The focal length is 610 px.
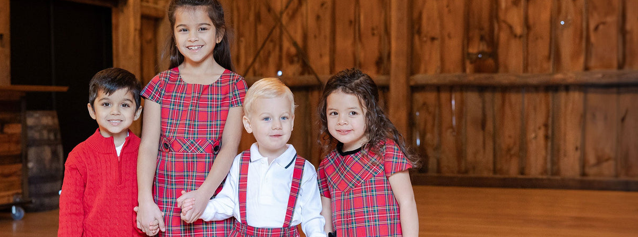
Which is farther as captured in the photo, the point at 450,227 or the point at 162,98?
the point at 450,227

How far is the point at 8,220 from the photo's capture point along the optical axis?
433 centimetres

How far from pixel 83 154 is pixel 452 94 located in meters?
4.83

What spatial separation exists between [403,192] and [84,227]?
102cm

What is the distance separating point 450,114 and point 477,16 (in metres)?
1.03

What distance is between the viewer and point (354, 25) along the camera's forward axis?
262 inches

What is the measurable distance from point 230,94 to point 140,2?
5268mm

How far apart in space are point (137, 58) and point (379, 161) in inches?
211

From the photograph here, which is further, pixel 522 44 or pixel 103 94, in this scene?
pixel 522 44

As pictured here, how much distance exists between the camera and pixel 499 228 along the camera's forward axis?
4000 millimetres

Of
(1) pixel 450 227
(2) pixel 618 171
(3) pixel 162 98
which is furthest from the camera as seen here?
(2) pixel 618 171

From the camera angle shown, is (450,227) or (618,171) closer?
(450,227)

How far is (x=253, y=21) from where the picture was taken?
703 centimetres

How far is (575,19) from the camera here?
585 cm

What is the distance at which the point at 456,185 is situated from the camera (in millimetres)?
6213

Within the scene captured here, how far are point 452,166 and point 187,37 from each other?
4855 mm

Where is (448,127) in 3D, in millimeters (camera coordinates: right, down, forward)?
(1339, 87, 6306)

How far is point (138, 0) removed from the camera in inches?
261

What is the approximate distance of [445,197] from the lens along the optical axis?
543cm

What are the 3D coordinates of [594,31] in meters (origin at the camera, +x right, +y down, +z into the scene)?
(2.61, -0.82, 5.82)

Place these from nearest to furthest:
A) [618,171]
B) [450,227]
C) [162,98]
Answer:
1. [162,98]
2. [450,227]
3. [618,171]

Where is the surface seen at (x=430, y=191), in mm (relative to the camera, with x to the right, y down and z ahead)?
(1049, 693, 5774)

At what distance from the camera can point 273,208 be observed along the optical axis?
69.6 inches
